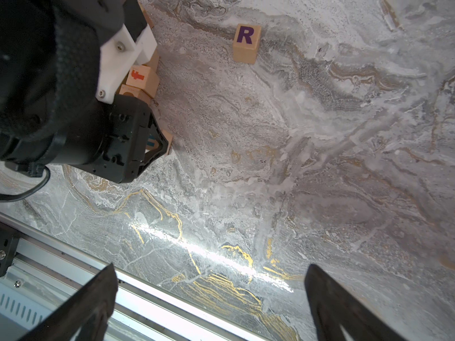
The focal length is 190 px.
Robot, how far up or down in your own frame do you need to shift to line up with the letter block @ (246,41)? Up 11.1cm.
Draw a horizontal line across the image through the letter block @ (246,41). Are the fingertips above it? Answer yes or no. No.
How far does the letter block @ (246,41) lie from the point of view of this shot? ~23.4cm.
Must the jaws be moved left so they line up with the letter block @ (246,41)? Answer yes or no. No.
